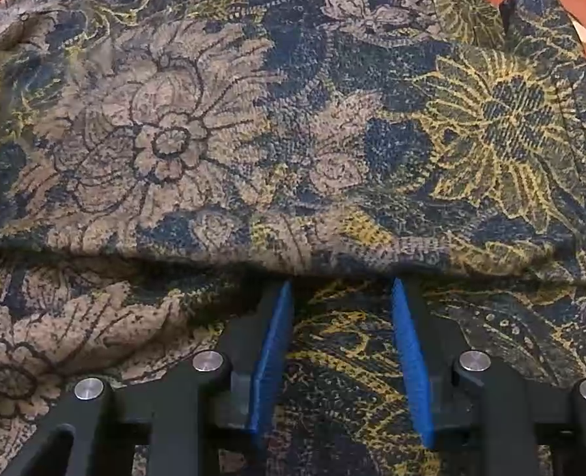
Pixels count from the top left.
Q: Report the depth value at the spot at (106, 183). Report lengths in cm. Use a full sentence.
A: The depth of the spot at (106, 183) is 14.1cm.
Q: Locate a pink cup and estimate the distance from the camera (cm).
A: No pink cup in view, so I can't say.
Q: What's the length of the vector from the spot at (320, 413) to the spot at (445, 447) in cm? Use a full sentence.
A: The vector from the spot at (320, 413) to the spot at (445, 447) has a length of 3.8cm.
